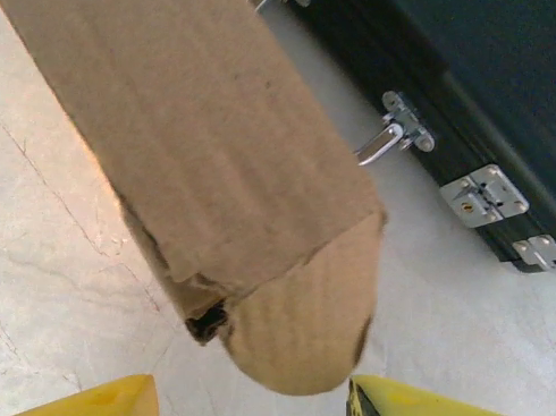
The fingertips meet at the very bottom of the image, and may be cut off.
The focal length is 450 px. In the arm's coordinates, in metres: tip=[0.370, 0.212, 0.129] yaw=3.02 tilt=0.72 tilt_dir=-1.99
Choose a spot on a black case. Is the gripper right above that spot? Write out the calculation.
Black case: pixel (496, 48)
Where the gripper would land: (189, 363)
Offset right in the picture ≈ 0.122 m
Offset up in the picture ≈ 0.131 m
Picture right, in the arm's axes = (cos(yaw), sin(yaw)) = (cos(3.02), sin(3.02)) = (-0.993, 0.121)
Picture up, in the arm's axes = (-sin(yaw), cos(yaw)) = (-0.121, -0.993)
Move = offset right · picture right + offset up · picture up = 0.122 · (-0.993, 0.121) + 0.131 · (-0.121, -0.993) = (-0.137, -0.115) m
Target = tip + move = (0.370, 0.212) + (-0.137, -0.115) = (0.233, 0.097) m
Distance to move = √((-0.137)² + (-0.115)²) = 0.179 m
Lined up (within 0.02 m)? 0.179 ≥ 0.02, so no
